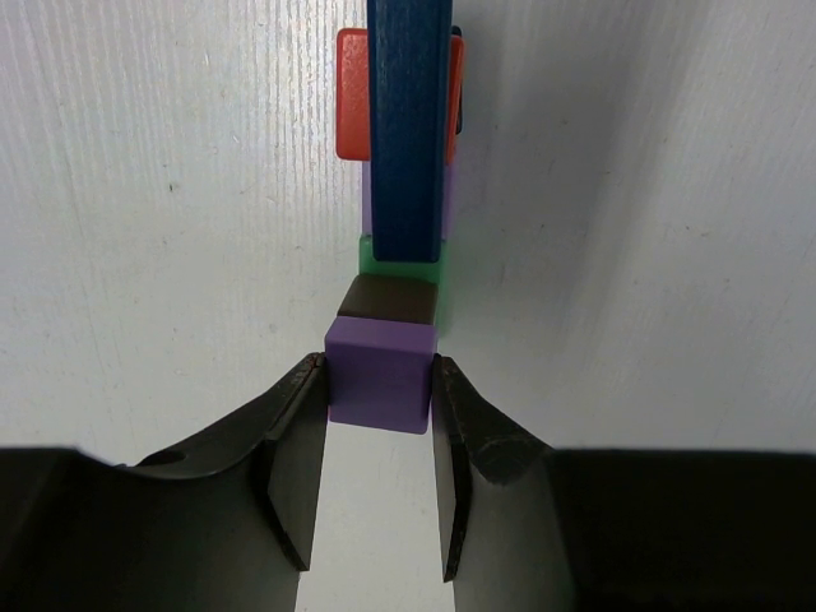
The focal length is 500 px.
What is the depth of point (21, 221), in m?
0.204
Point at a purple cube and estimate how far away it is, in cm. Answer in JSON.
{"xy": [378, 360], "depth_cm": 13.5}
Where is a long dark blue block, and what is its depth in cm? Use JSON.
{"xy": [409, 31], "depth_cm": 8.7}
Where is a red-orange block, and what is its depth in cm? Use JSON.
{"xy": [352, 143], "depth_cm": 12.4}
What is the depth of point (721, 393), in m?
0.226
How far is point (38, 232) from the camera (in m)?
0.206
